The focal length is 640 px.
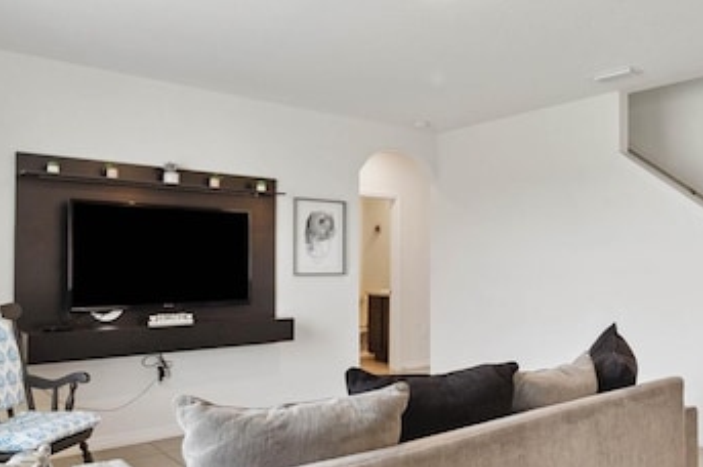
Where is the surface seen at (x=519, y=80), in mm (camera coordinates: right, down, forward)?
(1194, -1057, 4539)

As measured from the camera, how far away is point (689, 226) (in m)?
4.33

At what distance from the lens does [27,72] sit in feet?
14.3

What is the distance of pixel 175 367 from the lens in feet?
15.6

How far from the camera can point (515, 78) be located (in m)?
4.49

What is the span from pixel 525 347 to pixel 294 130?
268cm

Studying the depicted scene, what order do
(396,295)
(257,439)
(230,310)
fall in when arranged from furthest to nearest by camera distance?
(396,295)
(230,310)
(257,439)

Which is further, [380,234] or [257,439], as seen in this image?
[380,234]

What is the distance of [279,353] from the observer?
208 inches

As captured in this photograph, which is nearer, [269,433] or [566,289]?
[269,433]

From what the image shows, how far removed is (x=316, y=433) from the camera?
1607mm

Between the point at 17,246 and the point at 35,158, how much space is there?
57cm

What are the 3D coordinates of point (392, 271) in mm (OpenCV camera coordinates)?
(527, 485, 7871)

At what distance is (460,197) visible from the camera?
6140mm

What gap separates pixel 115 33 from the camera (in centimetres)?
388

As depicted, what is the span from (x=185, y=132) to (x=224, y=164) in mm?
360

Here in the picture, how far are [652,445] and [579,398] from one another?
404 mm

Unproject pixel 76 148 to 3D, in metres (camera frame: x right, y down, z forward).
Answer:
(-1.77, -0.53, 4.49)

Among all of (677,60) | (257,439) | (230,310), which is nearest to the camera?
(257,439)

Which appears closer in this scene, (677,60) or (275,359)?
(677,60)

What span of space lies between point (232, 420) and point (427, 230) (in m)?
6.37

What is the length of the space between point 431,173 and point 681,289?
8.95 ft

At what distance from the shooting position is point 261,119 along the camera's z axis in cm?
529
